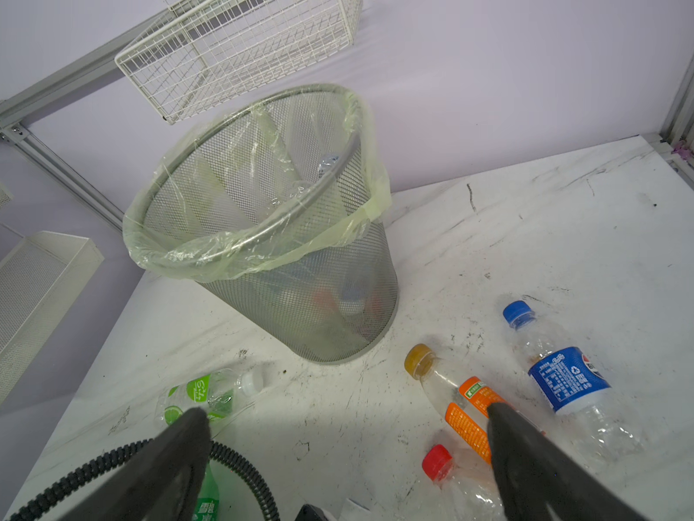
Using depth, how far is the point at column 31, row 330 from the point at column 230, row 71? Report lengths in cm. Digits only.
51.5

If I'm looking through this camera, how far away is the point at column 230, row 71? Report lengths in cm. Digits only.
45.0

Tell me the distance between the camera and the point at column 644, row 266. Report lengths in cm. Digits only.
37.5

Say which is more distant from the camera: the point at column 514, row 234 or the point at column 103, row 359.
point at column 103, row 359

